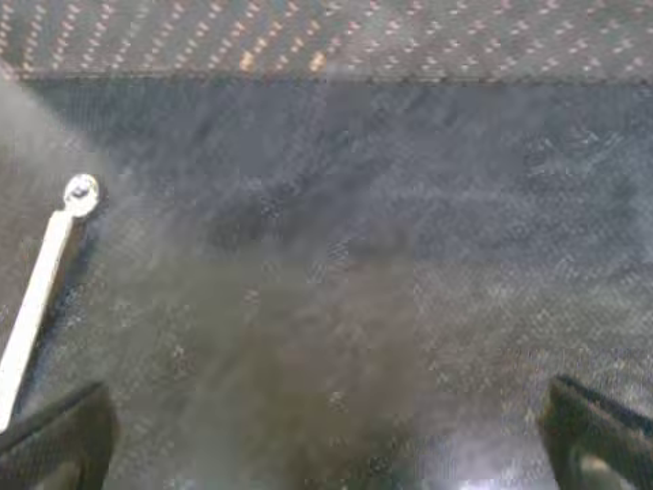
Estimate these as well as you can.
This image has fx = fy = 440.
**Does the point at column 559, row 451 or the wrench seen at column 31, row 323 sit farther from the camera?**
The wrench seen at column 31, row 323

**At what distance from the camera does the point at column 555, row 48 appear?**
28.5 cm

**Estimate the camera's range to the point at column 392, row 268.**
25.4 cm

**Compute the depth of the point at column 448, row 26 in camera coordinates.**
28.1 cm

